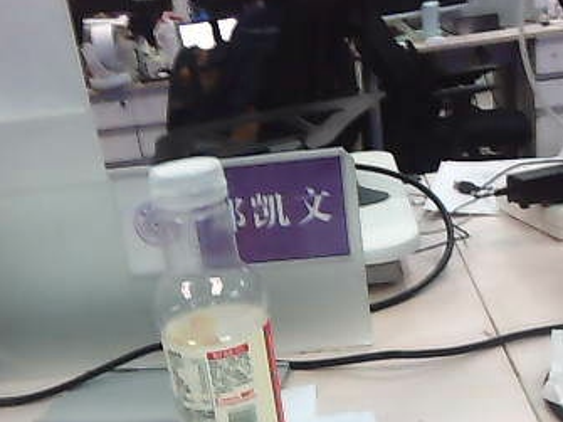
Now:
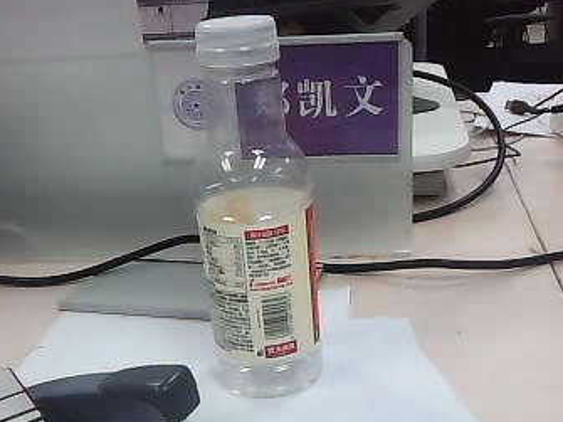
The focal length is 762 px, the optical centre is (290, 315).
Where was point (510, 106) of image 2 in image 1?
[457, 187]
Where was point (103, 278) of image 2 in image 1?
[76, 392]
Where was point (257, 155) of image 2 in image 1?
[214, 282]
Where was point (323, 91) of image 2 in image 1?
[275, 203]
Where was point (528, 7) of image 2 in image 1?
[474, 77]
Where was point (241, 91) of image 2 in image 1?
[195, 226]
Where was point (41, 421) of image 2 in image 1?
out of view
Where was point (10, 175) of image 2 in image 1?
out of view
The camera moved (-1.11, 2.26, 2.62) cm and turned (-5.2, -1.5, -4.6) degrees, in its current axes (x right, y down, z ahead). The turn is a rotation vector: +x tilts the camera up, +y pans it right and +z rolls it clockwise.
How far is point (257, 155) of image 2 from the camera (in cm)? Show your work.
In image 1: (214, 282)
Lens distortion: small
With the camera's turn undone = (214, 282) rotated by (5.2, 1.5, 4.6) degrees = (239, 207)
Parallax in y = 207 - 155 = 52 px
Pixels from centre = 207 - 315 = -108 px
Depth = (focal length × move down - pixels from centre × move ahead) / parallax = (762 × 2.26 - (-108) × 2.62) / 52 = (1722.12 - (-282.96)) / 52 = 2005.08 / 52 = 38.6 cm
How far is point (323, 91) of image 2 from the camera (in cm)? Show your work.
In image 1: (275, 203)
Lens distortion: small
With the camera's turn undone = (275, 203) rotated by (5.2, 1.5, 4.6) degrees = (307, 131)
Parallax in y = 131 - 91 = 40 px
Pixels from centre = 131 - 315 = -184 px
Depth = (focal length × move down - pixels from centre × move ahead) / parallax = (762 × 2.26 - (-184) × 2.62) / 40 = (1722.12 - (-482.08)) / 40 = 2204.2 / 40 = 55.1 cm
